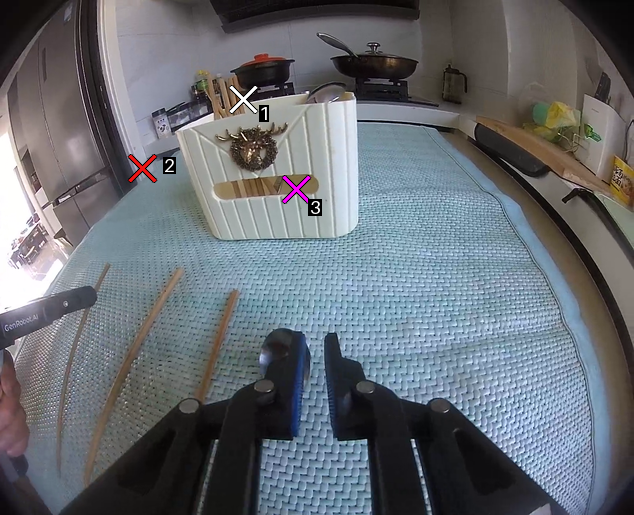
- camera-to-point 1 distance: 72.4 centimetres
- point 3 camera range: 19.7 centimetres
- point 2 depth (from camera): 65.2 centimetres
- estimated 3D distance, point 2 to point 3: 81.3 centimetres
